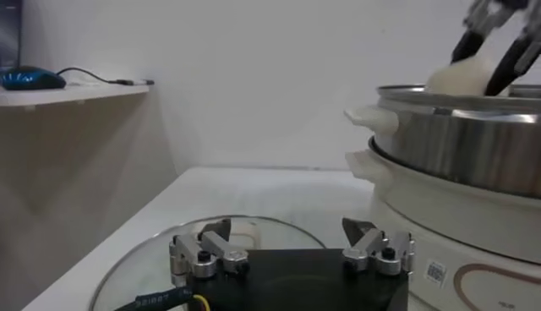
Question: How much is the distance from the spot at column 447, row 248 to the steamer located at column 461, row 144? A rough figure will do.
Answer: 10 cm

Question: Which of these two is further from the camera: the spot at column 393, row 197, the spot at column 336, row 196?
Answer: the spot at column 336, row 196

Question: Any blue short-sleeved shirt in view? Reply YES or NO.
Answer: NO

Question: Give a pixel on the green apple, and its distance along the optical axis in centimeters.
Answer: can't see any green apple

